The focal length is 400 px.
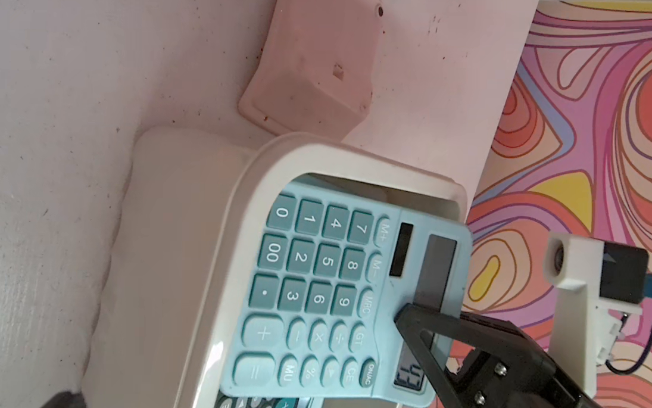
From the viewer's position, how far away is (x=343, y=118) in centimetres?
33.9

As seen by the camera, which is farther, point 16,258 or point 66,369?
point 66,369

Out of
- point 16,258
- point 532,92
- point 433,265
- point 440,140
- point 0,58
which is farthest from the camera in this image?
point 532,92

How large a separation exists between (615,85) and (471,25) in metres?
0.32

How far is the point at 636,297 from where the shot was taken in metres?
0.25

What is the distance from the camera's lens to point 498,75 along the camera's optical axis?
635mm

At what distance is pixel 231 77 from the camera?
28.5 centimetres

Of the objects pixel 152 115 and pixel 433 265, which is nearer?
pixel 152 115

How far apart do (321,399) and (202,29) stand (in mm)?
285

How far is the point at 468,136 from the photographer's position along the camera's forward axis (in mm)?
621

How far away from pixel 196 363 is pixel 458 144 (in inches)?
20.94

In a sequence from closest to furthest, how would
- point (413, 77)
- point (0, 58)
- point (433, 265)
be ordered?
1. point (0, 58)
2. point (433, 265)
3. point (413, 77)

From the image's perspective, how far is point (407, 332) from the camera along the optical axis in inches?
10.73

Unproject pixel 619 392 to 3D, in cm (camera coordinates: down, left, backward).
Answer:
(27.6, -45.9, -64.2)

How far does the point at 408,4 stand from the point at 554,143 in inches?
17.81

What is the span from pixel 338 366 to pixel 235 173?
0.16 m

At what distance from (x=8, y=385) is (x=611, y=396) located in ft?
2.56

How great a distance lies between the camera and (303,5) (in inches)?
11.23

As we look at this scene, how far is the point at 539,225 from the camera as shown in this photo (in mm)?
724

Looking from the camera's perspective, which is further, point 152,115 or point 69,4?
point 152,115

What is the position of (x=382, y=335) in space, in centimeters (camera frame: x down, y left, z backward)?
(8.3, -3.8, -27.4)

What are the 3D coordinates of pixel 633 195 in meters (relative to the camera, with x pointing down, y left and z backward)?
(-0.014, -0.488, -0.643)

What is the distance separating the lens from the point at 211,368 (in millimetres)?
153
